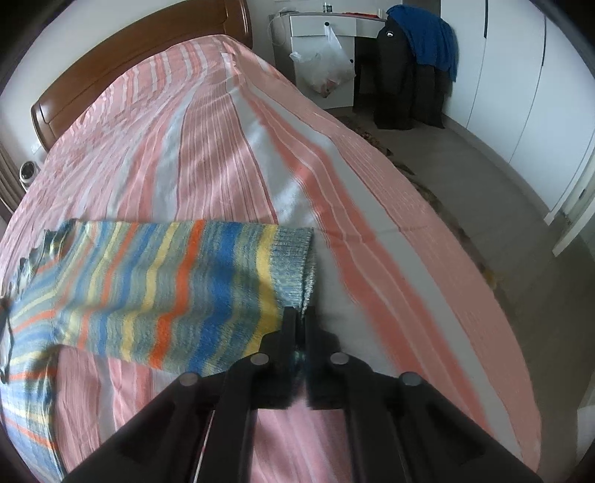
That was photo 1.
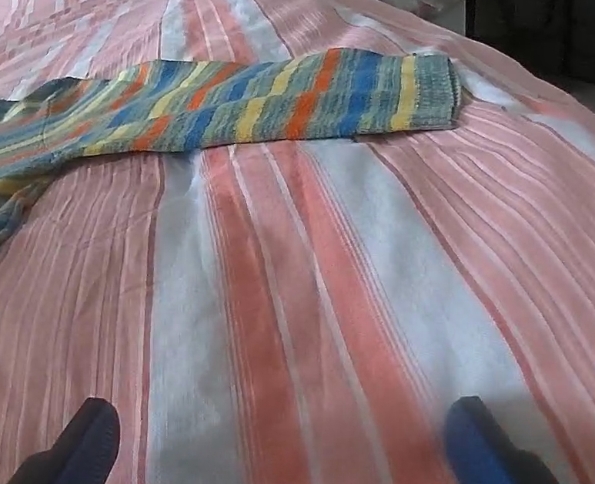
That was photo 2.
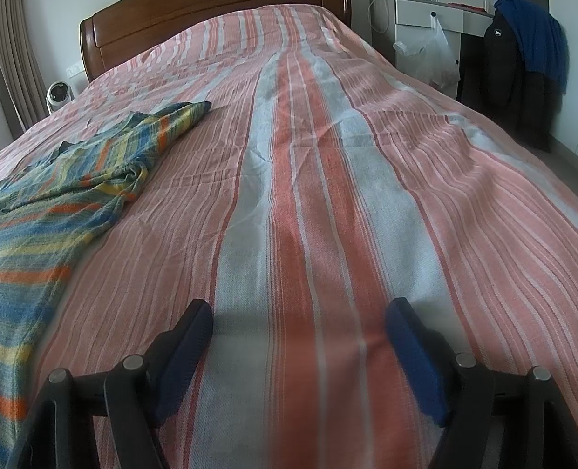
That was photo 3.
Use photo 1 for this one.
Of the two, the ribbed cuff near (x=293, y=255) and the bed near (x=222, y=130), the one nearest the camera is the ribbed cuff.
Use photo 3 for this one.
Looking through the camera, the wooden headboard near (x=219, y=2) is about 47.8 inches away.
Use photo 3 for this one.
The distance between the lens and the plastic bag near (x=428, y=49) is 42.7 inches.
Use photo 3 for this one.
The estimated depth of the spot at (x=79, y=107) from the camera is 29.2 inches.
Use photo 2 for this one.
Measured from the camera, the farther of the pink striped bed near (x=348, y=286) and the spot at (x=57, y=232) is the spot at (x=57, y=232).
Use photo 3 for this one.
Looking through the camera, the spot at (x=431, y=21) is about 39.3 inches away.
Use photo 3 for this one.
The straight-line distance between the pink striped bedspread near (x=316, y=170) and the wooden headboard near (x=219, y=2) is 67.7 inches.
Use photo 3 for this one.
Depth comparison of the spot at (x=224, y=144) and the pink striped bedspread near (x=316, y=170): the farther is the spot at (x=224, y=144).
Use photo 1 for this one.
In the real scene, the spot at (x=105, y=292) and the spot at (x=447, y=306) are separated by 10.1 inches, point to point.
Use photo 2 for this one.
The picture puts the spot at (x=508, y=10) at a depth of 56.8 inches.
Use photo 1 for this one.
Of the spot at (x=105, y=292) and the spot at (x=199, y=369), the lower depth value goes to the spot at (x=199, y=369).
